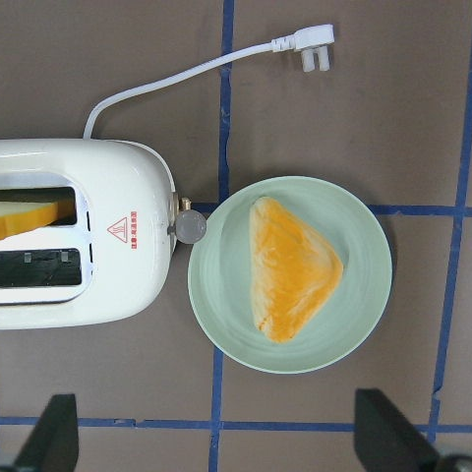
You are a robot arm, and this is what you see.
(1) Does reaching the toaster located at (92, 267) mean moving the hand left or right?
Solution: left
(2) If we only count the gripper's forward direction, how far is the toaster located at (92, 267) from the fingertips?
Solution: 14.7 cm
